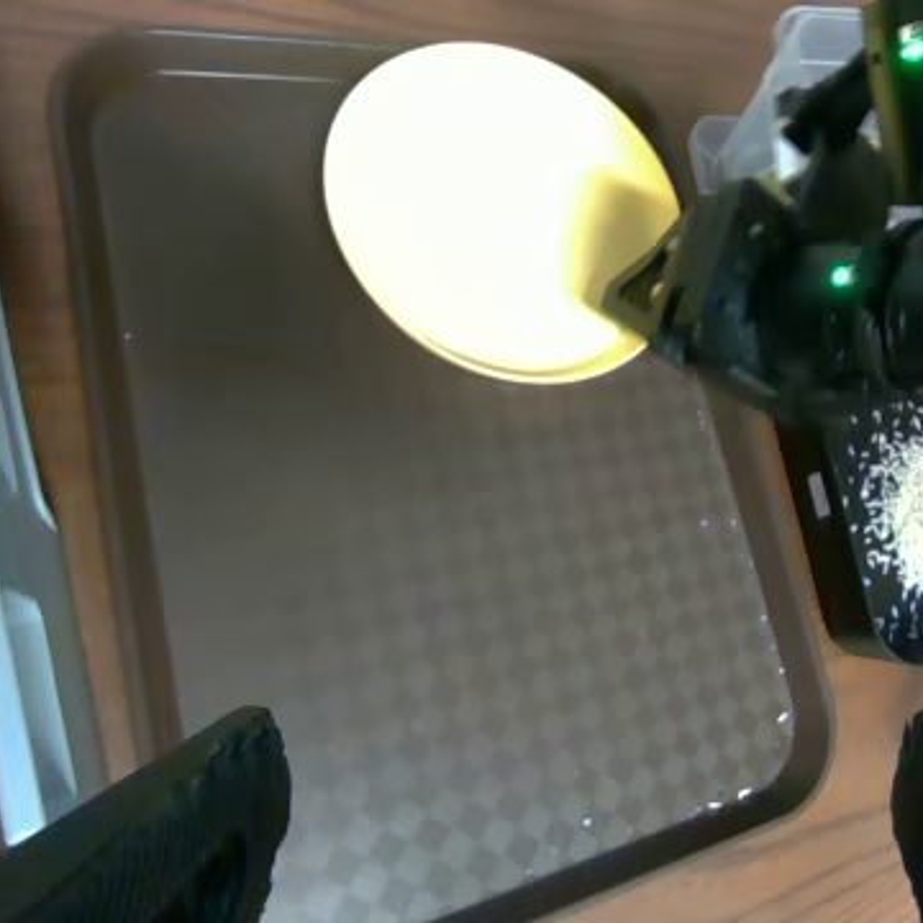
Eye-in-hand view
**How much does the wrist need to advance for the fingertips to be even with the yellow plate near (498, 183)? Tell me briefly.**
372 mm.

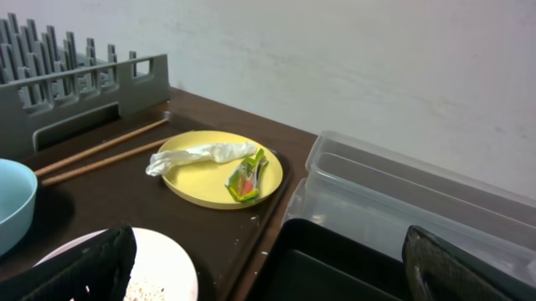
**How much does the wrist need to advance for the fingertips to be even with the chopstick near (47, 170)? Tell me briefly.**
220 mm.

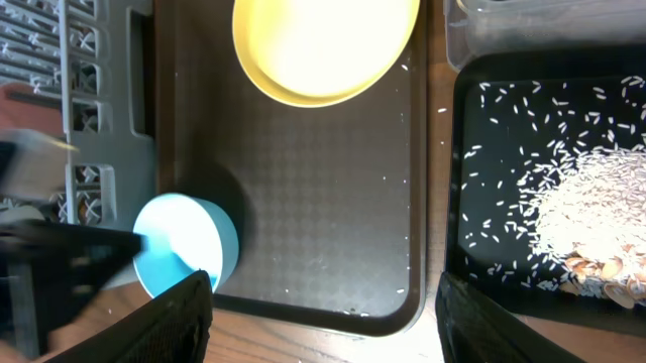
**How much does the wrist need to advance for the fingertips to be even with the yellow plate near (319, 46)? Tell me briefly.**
273 mm.

